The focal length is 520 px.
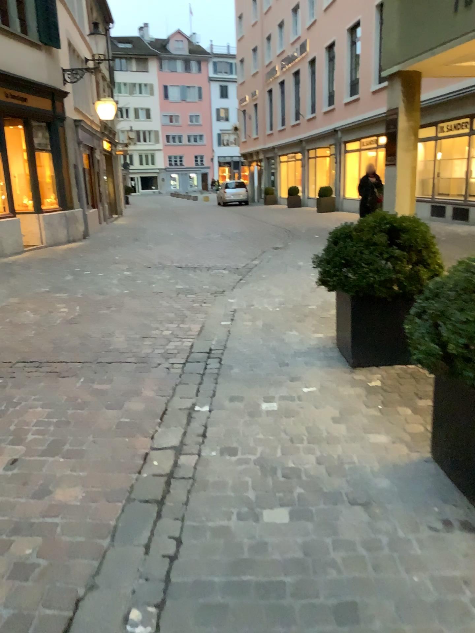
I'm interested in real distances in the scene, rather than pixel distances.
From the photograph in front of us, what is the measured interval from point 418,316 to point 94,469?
1.58 m

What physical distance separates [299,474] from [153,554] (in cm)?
74

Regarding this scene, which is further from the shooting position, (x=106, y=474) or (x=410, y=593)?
(x=106, y=474)

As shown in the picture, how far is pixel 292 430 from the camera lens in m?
2.72

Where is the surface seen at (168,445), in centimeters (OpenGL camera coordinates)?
(-34, -68, -263)

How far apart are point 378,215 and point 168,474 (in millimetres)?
2289

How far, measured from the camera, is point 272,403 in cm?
307

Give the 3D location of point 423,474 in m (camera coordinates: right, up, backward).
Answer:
(0.81, -0.71, -2.26)

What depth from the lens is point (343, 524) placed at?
197cm

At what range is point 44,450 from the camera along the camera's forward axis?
2568 millimetres

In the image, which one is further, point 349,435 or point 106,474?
point 349,435

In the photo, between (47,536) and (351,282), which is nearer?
(47,536)

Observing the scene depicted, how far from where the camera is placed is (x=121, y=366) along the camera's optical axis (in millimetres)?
3729

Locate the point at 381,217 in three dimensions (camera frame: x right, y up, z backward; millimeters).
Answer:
(998, 635, -3611)

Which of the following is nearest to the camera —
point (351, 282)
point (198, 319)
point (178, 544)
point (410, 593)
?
point (410, 593)

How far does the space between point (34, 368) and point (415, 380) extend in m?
2.58

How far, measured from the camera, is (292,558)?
179cm

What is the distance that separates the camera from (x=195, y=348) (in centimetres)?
409

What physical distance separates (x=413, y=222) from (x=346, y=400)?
133 cm

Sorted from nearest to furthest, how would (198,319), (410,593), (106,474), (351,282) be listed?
(410,593) < (106,474) < (351,282) < (198,319)

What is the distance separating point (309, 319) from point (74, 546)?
10.7 ft

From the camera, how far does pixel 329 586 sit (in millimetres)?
1666

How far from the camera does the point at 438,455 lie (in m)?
2.19
